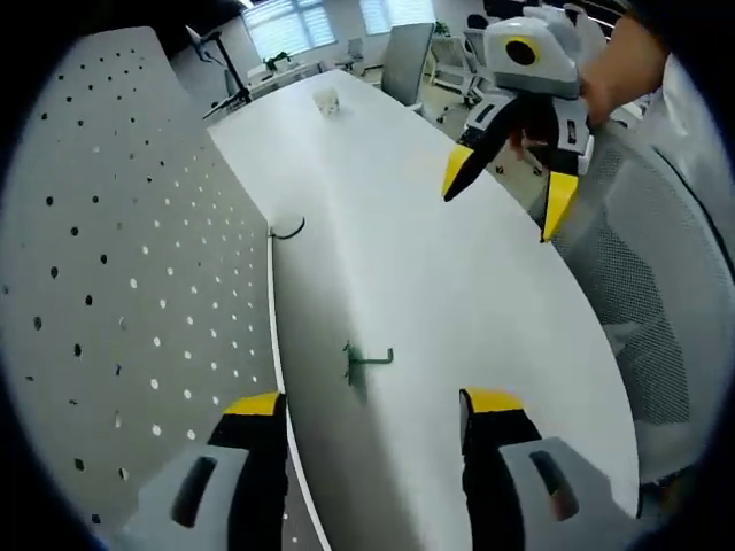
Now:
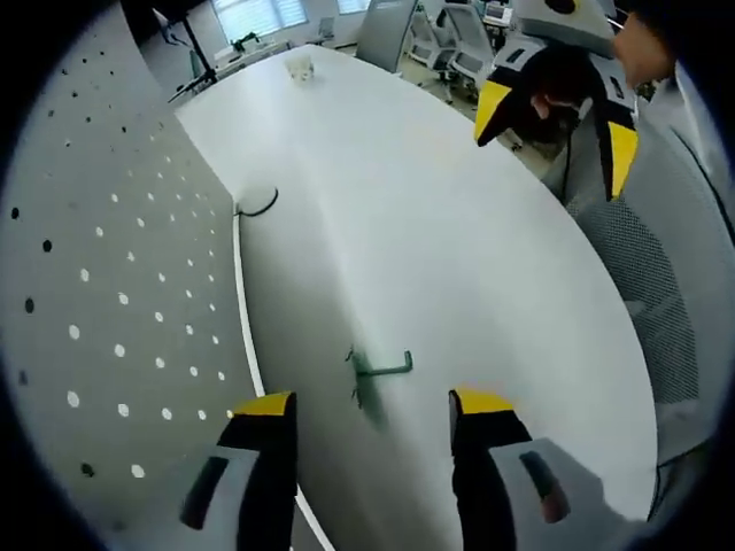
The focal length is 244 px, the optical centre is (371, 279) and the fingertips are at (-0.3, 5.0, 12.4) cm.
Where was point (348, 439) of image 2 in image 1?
[338, 410]
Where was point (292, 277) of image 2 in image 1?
[312, 290]
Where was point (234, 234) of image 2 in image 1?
[268, 253]
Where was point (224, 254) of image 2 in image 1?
[259, 268]
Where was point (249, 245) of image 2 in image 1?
[280, 263]
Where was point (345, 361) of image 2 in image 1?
[342, 350]
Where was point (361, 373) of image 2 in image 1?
[353, 360]
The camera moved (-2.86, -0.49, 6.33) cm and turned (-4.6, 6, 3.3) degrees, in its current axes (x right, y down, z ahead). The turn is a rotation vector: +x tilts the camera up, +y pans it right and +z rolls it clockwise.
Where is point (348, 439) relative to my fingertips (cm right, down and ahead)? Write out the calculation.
Same point in image 1: (338, 410)
Lens distortion: too large to triangulate
Depth by eye ≈ 14.7 cm
Right of the camera ≈ -1.6 cm
Down from the camera ≈ 11.4 cm
From the fingertips = (right, down, depth) − fingertips = (-1.6, 11.4, 14.7) − (-0.3, 5.0, 12.4) = (-1.3, 6.4, 2.3) cm
If I closed now, would that point be between the fingertips? no
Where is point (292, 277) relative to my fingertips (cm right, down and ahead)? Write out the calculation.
Same point in image 1: (312, 290)
Lens distortion: small
Corrected for the turn = (312, 290) rotated by (4.6, -6, -3.3) degrees = (284, 275)
Disparity in x = 284 − 292 = -8 px, too small to triangulate
Depth by eye ≈ 20.9 cm
Right of the camera ≈ -7.0 cm
Down from the camera ≈ -0.2 cm
From the fingertips = (right, down, depth) − fingertips = (-7.0, -0.2, 20.9) − (-0.3, 5.0, 12.4) = (-6.7, -5.2, 8.5) cm
If I closed now, would that point be between the fingertips? no
